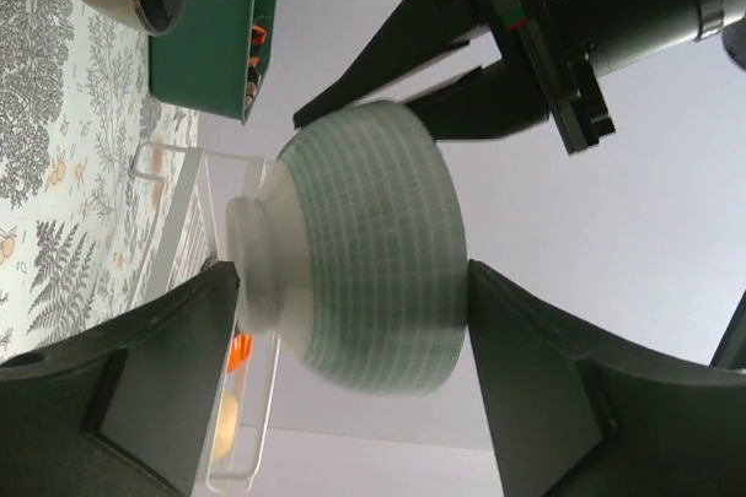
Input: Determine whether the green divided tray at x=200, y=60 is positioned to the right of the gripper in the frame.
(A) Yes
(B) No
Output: (B)
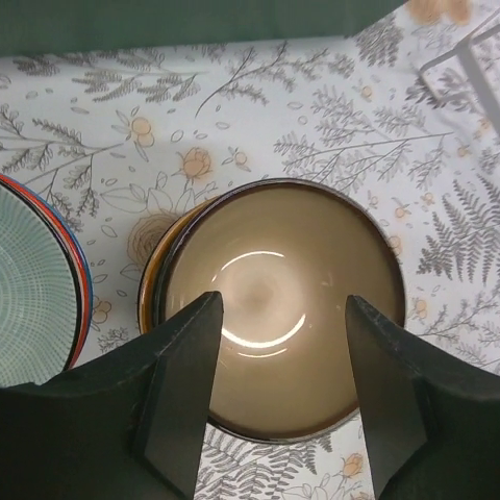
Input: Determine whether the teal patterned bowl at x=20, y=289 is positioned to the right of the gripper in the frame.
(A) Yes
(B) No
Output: (B)
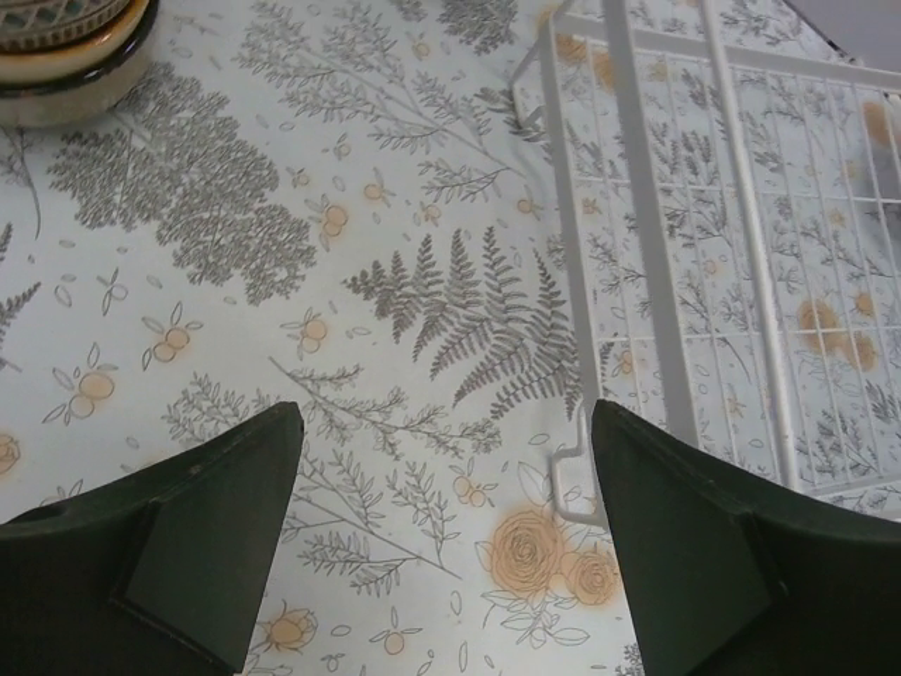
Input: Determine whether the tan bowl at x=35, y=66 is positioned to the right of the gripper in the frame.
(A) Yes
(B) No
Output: (B)
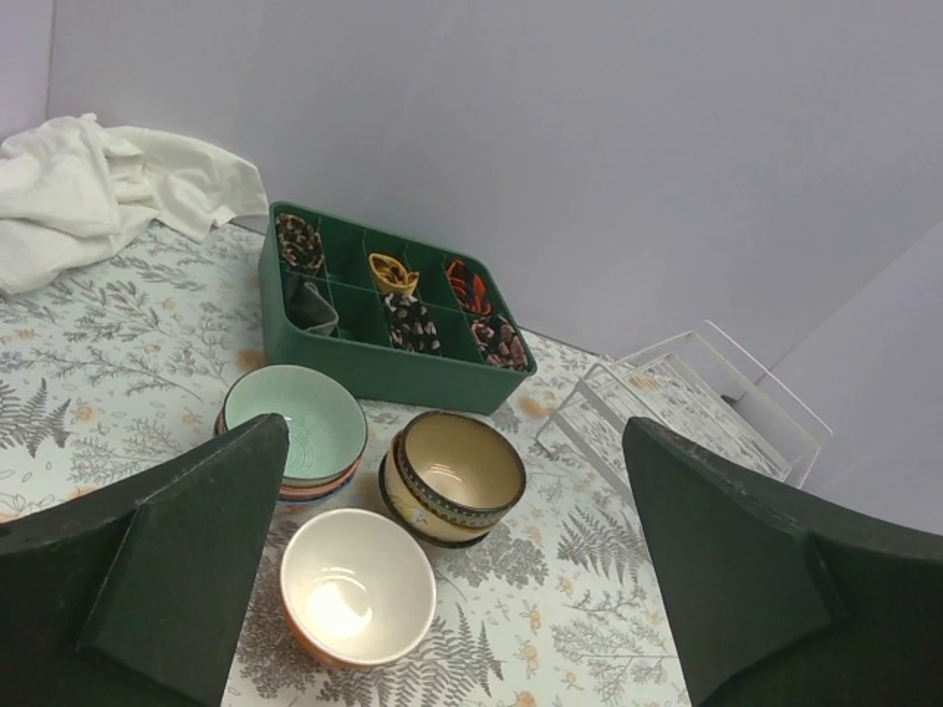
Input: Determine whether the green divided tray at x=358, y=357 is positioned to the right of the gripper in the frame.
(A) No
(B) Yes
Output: (A)
